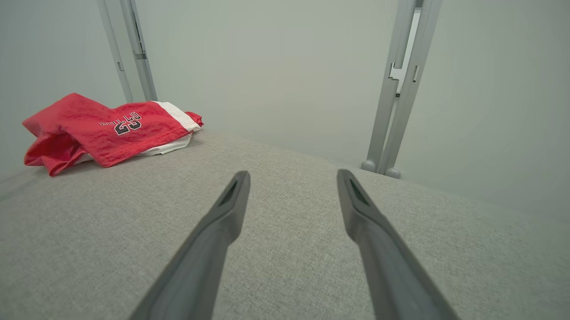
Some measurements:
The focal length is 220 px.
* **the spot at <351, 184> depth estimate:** 96 mm
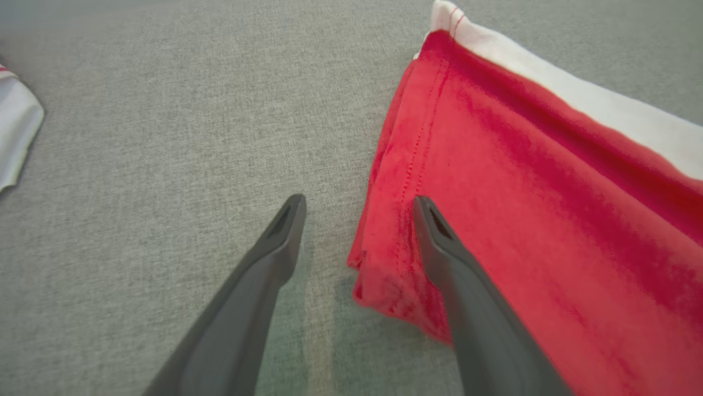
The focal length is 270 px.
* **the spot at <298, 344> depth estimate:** 96 mm
